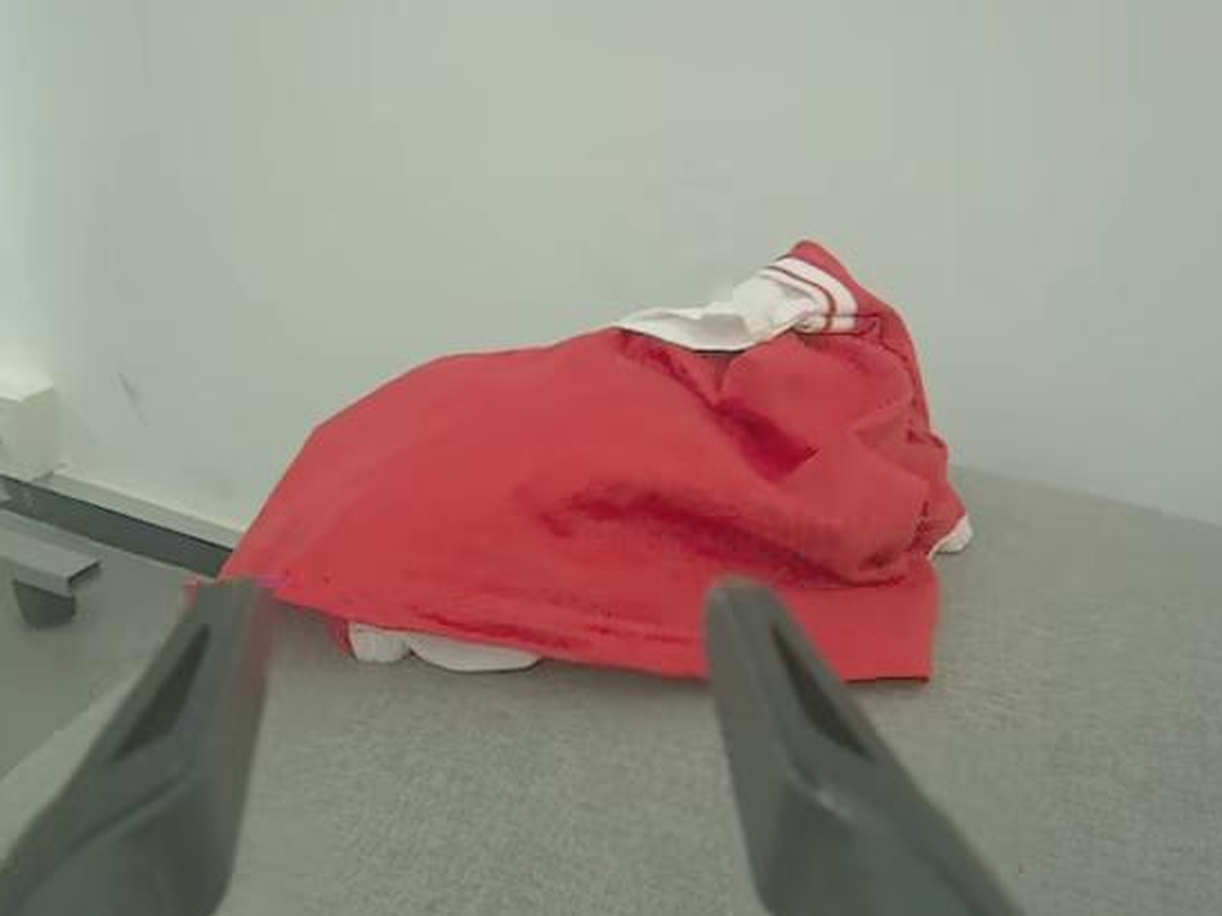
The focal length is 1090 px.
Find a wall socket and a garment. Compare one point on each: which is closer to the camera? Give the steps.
Wall socket: at (5, 396), depth: about 102.7 cm
Garment: at (521, 508), depth: about 34.8 cm
Comparison: 34.8 < 102.7
Closer to the camera: garment
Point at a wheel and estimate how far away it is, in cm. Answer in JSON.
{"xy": [45, 608], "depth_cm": 99.9}
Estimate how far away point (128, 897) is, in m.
0.076
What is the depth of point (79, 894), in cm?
7.3
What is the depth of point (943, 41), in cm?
62.8
